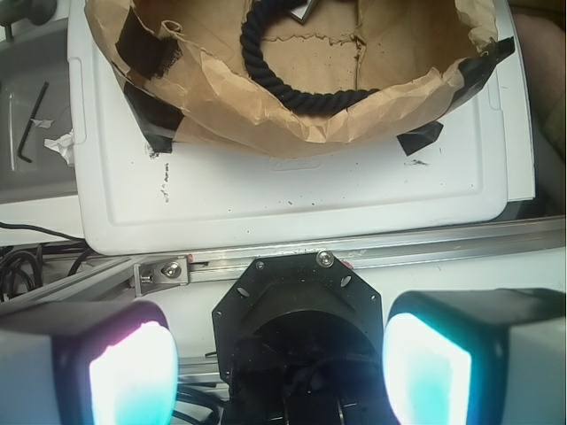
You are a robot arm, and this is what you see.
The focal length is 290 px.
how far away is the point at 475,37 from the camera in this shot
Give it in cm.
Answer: 16.2
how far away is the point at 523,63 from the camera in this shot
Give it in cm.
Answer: 28.9
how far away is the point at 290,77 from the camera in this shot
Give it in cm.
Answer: 28.6
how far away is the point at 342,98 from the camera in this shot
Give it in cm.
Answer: 26.7
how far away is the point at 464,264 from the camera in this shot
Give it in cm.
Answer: 29.3
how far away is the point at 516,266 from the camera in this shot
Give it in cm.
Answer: 29.5
